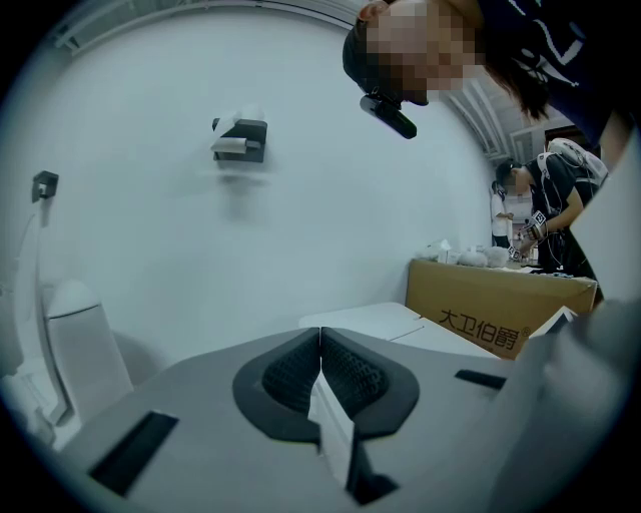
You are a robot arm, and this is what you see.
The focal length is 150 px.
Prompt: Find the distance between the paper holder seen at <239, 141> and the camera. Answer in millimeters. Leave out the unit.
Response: 351

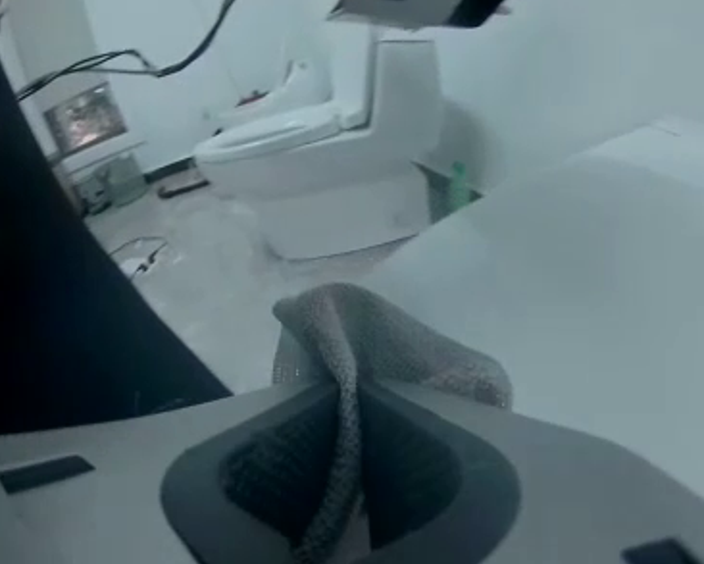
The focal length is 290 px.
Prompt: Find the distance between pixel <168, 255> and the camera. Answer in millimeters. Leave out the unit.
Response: 1166

